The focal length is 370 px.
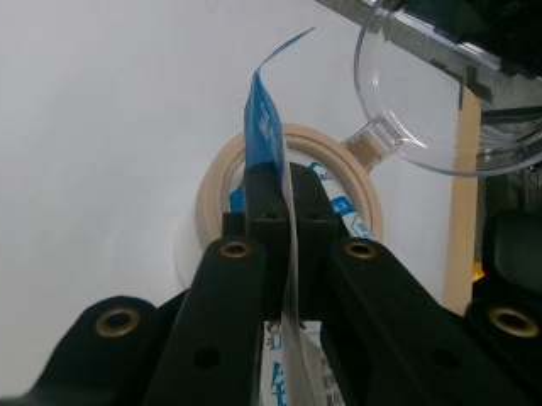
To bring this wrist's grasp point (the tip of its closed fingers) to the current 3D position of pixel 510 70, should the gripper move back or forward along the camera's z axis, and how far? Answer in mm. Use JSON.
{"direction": "forward", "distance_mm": 24}

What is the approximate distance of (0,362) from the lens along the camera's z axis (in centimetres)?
17.1

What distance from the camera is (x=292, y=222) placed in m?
0.088

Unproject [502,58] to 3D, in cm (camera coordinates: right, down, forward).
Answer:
(8.3, -5.2, 13.6)

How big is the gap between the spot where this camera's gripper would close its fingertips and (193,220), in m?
0.128

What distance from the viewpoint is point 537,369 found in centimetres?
5.4

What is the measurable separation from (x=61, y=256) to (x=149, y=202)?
0.057 metres

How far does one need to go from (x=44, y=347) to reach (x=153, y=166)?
0.117 meters

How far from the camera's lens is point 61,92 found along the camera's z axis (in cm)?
22.6

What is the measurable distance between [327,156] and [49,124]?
0.559ft

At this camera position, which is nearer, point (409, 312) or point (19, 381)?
point (409, 312)

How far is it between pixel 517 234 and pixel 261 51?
30.0 centimetres

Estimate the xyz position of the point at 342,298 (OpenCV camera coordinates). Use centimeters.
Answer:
(1.4, 1.8, 7.2)

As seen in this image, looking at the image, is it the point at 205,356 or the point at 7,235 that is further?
the point at 7,235

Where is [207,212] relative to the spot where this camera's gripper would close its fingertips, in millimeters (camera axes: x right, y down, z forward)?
(-28, 1, 23)

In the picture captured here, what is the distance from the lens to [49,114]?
0.218 m

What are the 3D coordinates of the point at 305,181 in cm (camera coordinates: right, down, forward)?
(1.0, -0.6, 11.0)

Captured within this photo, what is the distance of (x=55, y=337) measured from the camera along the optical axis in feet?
0.599

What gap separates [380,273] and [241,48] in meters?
0.260

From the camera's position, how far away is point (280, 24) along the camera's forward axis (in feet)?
1.023

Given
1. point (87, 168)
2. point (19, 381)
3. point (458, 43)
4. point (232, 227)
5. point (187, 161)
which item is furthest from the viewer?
point (187, 161)

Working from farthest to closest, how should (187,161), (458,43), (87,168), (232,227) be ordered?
(187,161), (87,168), (458,43), (232,227)

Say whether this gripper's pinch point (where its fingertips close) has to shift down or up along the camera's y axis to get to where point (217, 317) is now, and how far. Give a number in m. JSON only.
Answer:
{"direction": "down", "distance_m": 0.017}

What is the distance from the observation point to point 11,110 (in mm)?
211

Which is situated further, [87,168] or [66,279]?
[87,168]

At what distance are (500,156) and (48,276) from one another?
0.714 feet

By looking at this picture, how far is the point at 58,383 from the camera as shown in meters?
0.048
